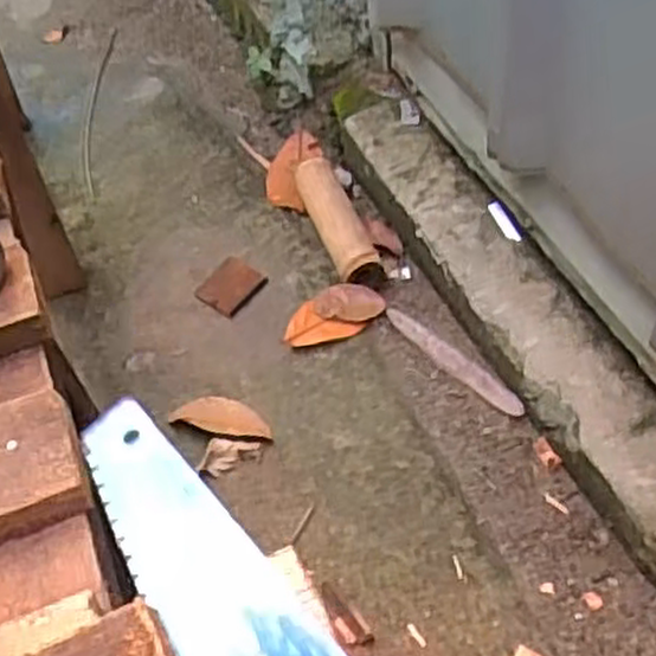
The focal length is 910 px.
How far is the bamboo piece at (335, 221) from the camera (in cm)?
105.9
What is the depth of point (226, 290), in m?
1.021
